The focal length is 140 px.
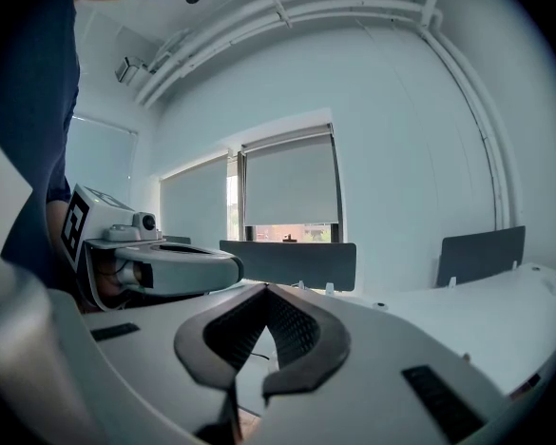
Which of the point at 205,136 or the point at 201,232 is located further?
the point at 201,232

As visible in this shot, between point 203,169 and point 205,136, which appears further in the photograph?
point 203,169

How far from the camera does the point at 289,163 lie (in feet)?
3.260

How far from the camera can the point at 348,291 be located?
2.053 feet

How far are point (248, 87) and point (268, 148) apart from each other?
0.580m

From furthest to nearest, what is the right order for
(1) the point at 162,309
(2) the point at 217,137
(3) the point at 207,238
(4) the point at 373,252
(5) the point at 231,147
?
1. (3) the point at 207,238
2. (5) the point at 231,147
3. (2) the point at 217,137
4. (4) the point at 373,252
5. (1) the point at 162,309

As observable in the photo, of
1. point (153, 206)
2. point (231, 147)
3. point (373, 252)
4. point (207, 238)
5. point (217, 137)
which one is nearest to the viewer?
point (373, 252)

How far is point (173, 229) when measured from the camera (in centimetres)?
143.9

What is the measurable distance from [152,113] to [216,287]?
2.614 m

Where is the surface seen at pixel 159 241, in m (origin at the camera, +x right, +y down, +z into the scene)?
(-0.137, 0.024, 0.136)

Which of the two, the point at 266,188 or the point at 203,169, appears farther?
the point at 203,169

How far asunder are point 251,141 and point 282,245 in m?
0.867

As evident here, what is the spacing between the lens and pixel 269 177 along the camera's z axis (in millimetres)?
1051

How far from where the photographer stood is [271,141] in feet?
3.314

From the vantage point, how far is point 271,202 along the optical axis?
1053 mm

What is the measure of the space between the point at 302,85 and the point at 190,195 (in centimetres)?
138.6

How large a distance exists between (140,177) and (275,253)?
198.7 centimetres

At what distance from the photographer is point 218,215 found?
1.169 meters

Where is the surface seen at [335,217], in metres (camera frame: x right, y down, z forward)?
(0.378, -0.033, 0.920)

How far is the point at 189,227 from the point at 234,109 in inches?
46.46

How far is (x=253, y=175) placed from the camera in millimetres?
1098

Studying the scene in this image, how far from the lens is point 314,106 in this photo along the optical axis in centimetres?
72.9

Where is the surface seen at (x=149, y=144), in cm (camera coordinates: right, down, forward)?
(-173.6, -105.6, 136.6)
